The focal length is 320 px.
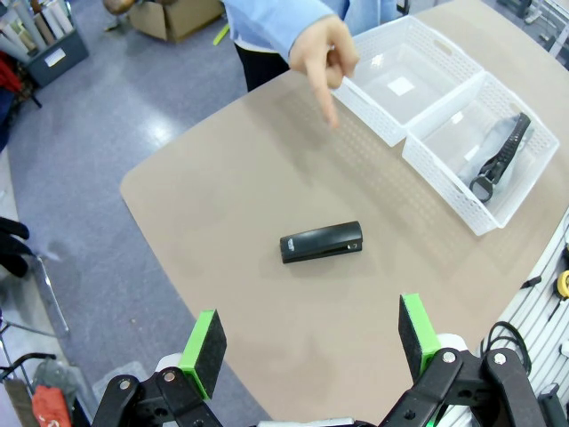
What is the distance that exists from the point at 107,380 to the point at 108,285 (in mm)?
463

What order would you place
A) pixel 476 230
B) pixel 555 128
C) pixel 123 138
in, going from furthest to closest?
pixel 123 138, pixel 555 128, pixel 476 230

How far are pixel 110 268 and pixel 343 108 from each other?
1.361 meters

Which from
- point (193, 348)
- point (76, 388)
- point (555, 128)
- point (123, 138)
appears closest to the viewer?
point (193, 348)

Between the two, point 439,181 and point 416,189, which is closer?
point 439,181

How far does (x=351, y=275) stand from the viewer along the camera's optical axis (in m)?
0.461

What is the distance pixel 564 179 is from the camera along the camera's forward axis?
0.513m

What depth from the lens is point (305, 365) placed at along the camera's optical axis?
1.361 ft

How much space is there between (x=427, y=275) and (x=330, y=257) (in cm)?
15.4

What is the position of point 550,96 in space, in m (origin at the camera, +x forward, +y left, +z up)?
(0.605, -0.707, 0.326)

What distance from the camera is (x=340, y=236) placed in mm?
432

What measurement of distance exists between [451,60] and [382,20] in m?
0.220

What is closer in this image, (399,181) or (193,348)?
(193,348)

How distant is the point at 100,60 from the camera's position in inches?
80.63

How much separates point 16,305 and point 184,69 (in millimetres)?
1801

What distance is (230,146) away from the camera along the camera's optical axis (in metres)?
0.549

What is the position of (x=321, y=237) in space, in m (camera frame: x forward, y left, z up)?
(0.436, -0.048, -0.025)

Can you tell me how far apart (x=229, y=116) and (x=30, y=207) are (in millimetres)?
1800

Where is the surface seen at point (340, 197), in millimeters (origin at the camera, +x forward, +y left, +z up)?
(507, -87, 34)

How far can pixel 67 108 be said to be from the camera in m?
1.868

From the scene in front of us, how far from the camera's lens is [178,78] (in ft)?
6.174

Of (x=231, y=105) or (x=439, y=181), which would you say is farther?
(x=231, y=105)

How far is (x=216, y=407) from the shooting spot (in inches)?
45.26
